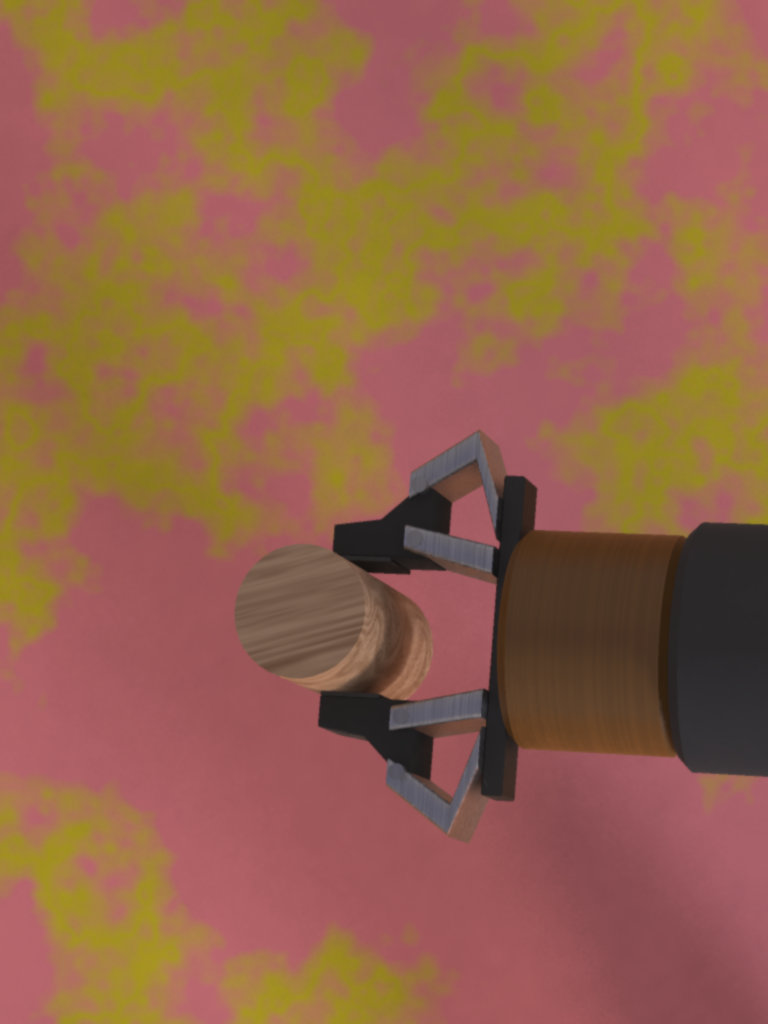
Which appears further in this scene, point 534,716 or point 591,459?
point 591,459

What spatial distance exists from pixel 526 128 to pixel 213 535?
0.609ft

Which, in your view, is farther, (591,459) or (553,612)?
(591,459)

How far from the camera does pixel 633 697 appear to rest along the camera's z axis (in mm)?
826

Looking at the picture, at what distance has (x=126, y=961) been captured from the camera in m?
1.131

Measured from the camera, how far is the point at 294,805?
1.131m

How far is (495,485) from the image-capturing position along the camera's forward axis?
0.858m

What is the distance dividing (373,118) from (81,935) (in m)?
0.313

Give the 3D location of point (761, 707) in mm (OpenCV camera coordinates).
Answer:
(98, 51, 813)

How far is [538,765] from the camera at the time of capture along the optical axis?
1130mm

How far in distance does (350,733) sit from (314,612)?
0.131ft

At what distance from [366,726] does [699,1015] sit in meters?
0.317

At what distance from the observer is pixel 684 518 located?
1.132 m

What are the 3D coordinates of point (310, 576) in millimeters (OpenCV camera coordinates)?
(-20, 17, 841)

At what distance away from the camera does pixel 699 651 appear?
0.815 metres

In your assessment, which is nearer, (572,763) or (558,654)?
(558,654)

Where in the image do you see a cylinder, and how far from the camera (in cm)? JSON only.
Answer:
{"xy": [331, 625], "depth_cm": 83.7}

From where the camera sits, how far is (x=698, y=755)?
82.9cm
